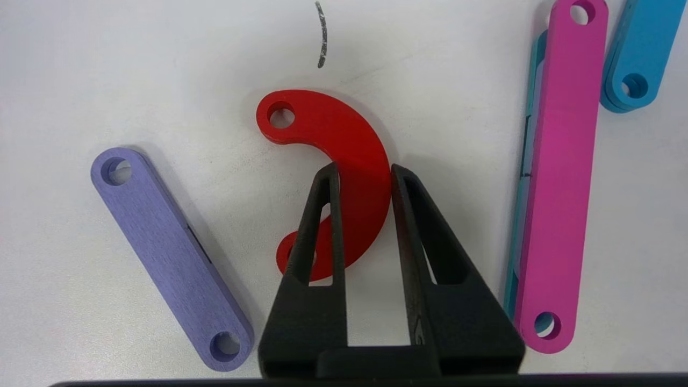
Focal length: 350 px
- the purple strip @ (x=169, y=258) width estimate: 0.8 inches.
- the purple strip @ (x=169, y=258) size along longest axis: 3.5 inches.
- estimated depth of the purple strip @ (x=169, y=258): 4.7 inches.
